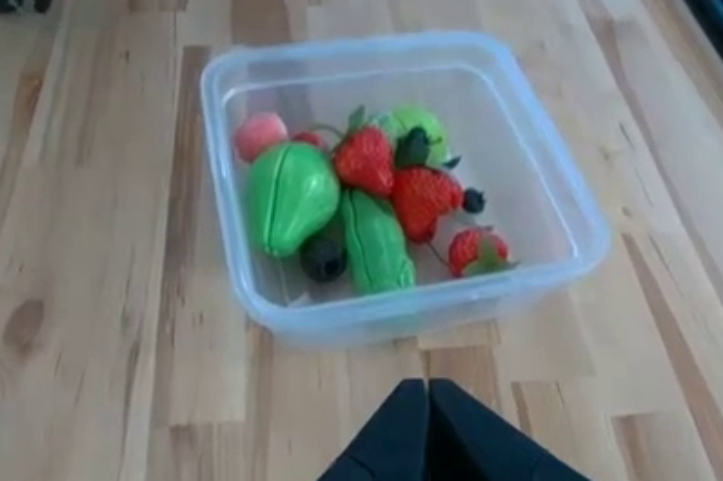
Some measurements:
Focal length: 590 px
The real-world width of the tupperware is close to 17.3 cm.
A grasp on the dark berry at (x=322, y=253) requires a jaw opening of about 2.5 cm.
